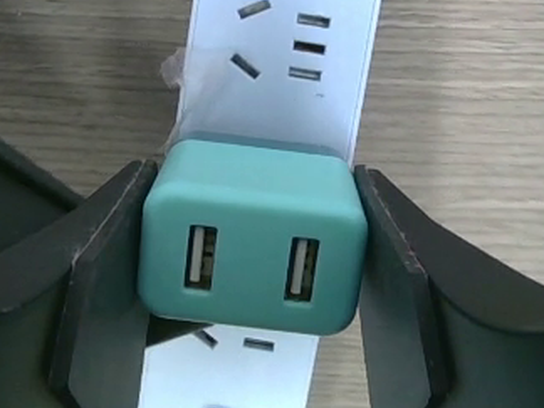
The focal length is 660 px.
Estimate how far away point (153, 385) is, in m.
0.171
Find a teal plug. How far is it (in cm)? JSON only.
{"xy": [254, 235], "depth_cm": 11.4}
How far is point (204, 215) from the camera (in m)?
0.114
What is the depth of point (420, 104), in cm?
19.1
